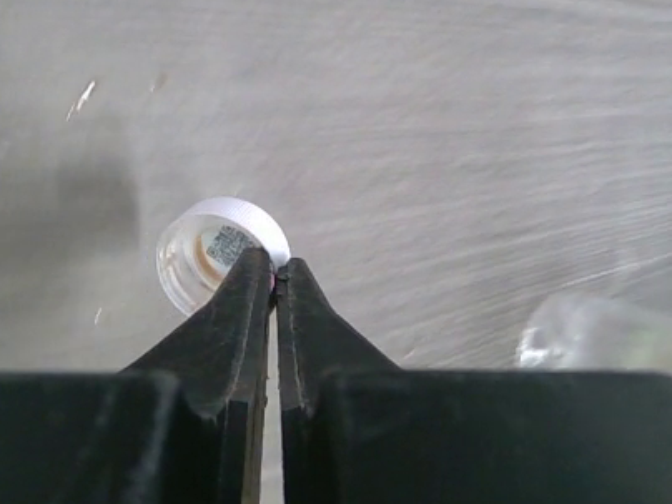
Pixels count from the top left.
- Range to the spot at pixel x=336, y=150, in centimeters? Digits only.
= 22.4
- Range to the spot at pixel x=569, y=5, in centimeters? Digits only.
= 29.5
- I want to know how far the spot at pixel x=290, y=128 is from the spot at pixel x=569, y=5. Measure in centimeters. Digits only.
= 16.5
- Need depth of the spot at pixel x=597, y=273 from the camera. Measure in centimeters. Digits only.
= 35.4
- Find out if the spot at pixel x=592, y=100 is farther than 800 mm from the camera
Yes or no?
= no
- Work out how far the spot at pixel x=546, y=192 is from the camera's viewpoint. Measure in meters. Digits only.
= 0.310
